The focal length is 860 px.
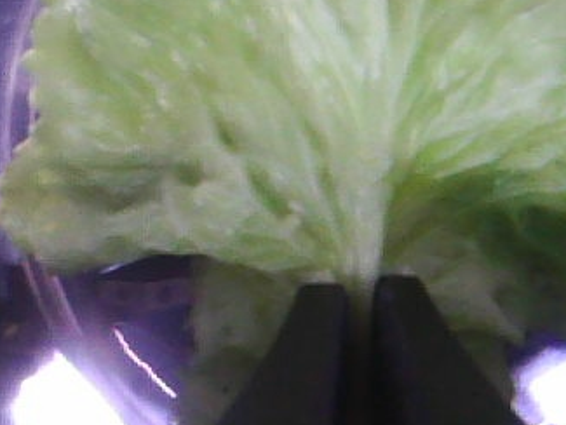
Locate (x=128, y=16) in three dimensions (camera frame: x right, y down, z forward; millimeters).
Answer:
(-21, -26, 116)

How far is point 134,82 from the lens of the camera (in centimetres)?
11.9

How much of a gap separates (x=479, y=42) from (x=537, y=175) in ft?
0.07

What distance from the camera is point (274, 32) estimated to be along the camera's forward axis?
11.3cm

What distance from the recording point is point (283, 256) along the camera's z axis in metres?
0.12

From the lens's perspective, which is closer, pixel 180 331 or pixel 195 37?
pixel 195 37

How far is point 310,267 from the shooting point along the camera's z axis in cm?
12.1

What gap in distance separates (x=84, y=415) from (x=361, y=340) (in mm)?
59

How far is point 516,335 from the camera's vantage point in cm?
12.7

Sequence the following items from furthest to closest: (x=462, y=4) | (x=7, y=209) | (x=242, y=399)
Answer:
(x=7, y=209), (x=462, y=4), (x=242, y=399)

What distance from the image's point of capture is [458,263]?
0.13 meters

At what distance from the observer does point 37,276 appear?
0.15 m

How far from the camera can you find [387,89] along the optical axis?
0.368ft

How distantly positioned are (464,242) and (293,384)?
4.7cm

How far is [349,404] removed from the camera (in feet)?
0.36

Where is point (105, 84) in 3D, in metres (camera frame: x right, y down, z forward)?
(-0.024, -0.018, 0.119)

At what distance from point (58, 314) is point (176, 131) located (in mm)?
47

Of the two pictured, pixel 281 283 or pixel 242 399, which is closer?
pixel 242 399

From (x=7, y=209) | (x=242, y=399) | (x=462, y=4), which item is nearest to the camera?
(x=242, y=399)

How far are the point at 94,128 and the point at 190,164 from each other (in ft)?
0.05

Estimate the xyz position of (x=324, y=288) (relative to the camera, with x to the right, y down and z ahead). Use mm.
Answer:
(5, 10, 113)
